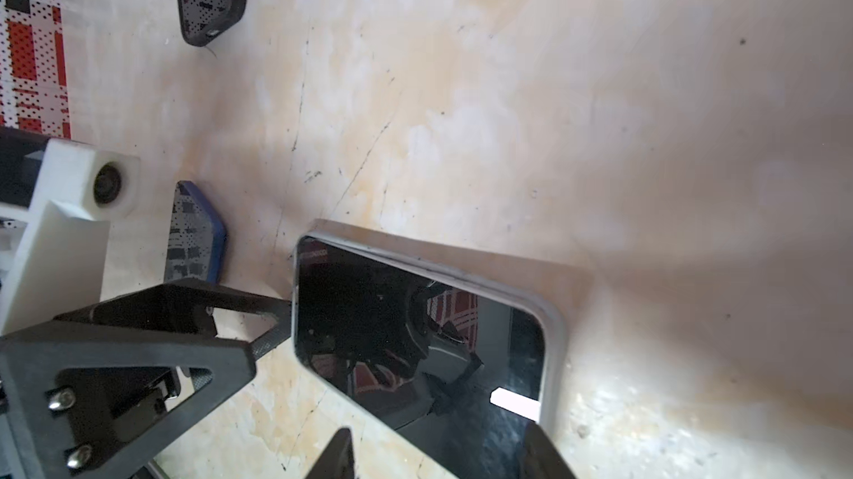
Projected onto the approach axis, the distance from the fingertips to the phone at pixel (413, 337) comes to 6.9 centimeters.
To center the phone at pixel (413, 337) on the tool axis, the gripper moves 0.7 centimeters left and 2.4 centimeters down.
